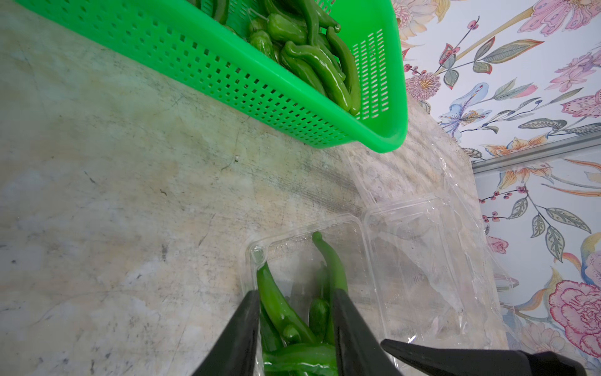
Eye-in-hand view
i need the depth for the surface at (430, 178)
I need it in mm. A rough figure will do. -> 487 mm
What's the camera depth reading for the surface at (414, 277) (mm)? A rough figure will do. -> 355 mm
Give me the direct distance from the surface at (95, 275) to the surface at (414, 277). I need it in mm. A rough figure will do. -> 405 mm
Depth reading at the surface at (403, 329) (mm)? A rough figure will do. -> 306 mm
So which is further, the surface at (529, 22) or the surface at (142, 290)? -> the surface at (529, 22)
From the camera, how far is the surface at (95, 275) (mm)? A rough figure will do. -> 134 mm
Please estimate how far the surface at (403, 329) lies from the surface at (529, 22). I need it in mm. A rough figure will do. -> 528 mm
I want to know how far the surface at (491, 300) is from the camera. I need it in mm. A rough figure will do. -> 551 mm
